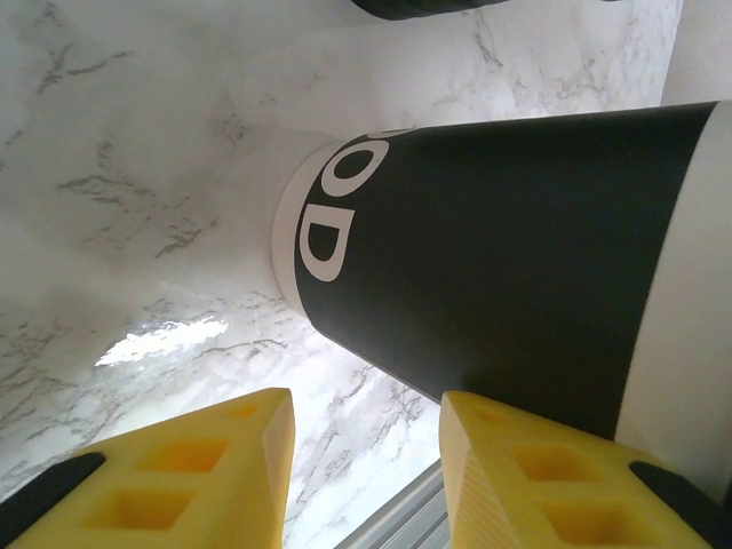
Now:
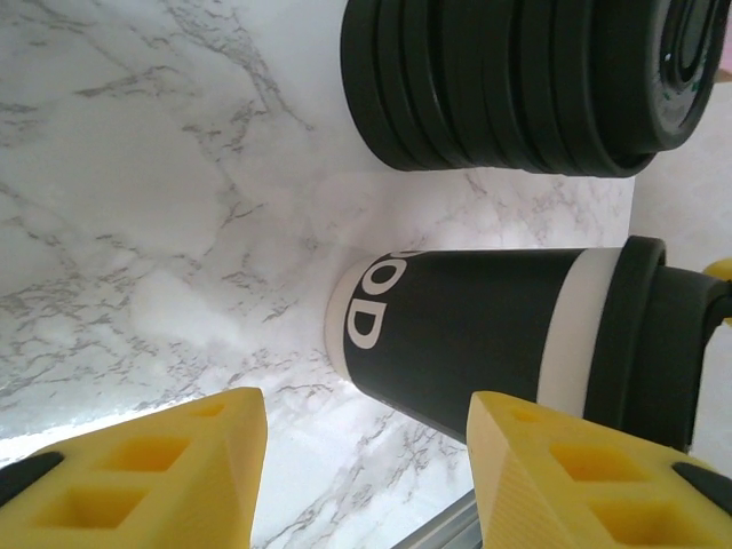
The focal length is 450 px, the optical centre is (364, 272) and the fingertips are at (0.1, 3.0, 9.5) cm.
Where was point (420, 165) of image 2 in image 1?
[411, 5]
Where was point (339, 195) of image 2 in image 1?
[276, 45]
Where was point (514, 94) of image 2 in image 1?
out of view
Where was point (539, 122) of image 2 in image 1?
out of view
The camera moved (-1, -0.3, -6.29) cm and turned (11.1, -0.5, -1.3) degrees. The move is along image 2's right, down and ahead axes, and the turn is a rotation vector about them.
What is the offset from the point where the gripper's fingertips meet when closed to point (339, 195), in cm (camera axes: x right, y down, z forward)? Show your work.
In image 1: (276, 45)
Lens distortion: small
With the camera's turn undone = (276, 45) rotated by (-11.1, 0.5, 1.3) degrees = (290, 144)
Parallax in y = 144 - 195 = -51 px
Pixels from centre = 144 - 272 = -128 px
Depth = (focal length * move down - pixels from centre * move ahead) / parallax = (450 * (-0.3) - (-128) * (-6.29)) / (-51) = (-135 - 805.12) / (-51) = -940.12 / (-51) = 18.4 cm
Right of the camera = (x - centre x) * depth / focal length = (339 - 364) * 18.4 / 450 = -1.0 cm
Down from the camera = (y - centre y) * depth / focal length = (195 - 272) * 18.4 / 450 = -3.1 cm
Offset = (right, down, depth) - fingertips = (-1.0, -3.1, 18.4) - (0.1, 3.0, 9.5) = (-1.1, -6.1, 8.9) cm
Is that point where the fingertips would close? no
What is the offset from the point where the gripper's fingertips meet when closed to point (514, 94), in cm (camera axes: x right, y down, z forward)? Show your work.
In image 1: out of view, so can't triangulate
Depth: about 14.0 cm
Right of the camera = (x - centre x) * depth / focal length = (514 - 364) * 14.0 / 450 = 4.7 cm
Down from the camera = (y - centre y) * depth / focal length = (94 - 272) * 14.0 / 450 = -5.5 cm
Offset = (right, down, depth) - fingertips = (4.7, -5.5, 14.0) - (0.1, 3.0, 9.5) = (4.6, -8.5, 4.5) cm
Is that point where the fingertips would close? no
